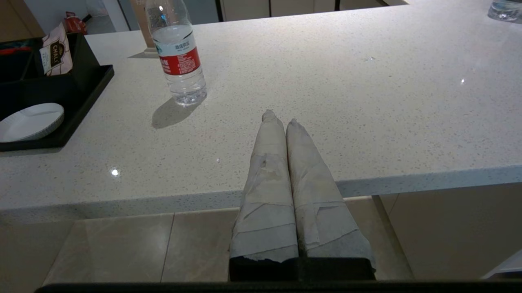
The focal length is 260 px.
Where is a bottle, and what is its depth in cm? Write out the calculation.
Position in the image: (180, 57)
Endpoints: (158, 55), (195, 44)
Span in the image = √((195 − 158)² + (55 − 44)²) = 39 px
Physical span ≈ 6.1 cm
Distance = focal length × physical span ÷ span in the image = 260 × 6.1 ÷ 39 = 40.7 cm
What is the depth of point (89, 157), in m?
0.39
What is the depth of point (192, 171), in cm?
35.6
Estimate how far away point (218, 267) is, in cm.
113.6
